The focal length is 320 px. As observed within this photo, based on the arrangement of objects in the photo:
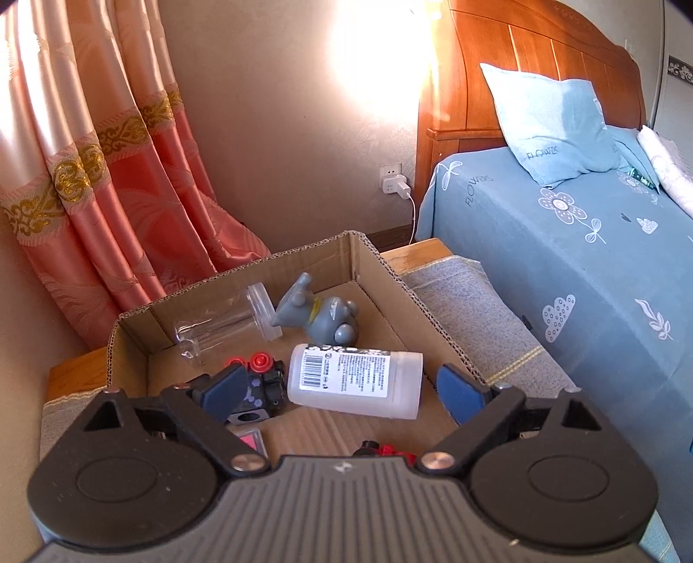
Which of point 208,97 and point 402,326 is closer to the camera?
point 402,326

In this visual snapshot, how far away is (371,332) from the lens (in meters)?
0.297

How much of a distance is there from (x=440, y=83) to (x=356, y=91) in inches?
10.21

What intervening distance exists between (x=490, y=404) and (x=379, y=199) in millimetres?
1127

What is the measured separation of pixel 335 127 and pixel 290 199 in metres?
0.272

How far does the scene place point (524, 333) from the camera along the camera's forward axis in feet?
0.981

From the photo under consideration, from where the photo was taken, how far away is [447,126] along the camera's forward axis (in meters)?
0.813

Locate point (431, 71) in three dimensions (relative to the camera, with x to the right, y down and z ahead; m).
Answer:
(0.243, -0.607, 0.715)

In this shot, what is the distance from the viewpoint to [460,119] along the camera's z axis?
807mm

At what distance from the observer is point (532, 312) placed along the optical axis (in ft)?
2.190

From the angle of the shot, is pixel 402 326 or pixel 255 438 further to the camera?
pixel 402 326

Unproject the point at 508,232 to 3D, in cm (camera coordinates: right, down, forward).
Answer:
(39.0, -13.9, 68.3)

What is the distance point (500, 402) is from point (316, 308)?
0.185 meters

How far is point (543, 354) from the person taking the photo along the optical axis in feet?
0.911

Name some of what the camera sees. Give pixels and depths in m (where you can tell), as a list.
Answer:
- clear jar (225, 325)
- cardboard box (381, 263): 0.273 m
- black toy train (256, 386)
- grey toy (323, 313): 0.254 m
- white cotton-swab bottle (355, 380): 0.196 m

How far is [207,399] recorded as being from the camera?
103 mm

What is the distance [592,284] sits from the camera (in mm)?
489
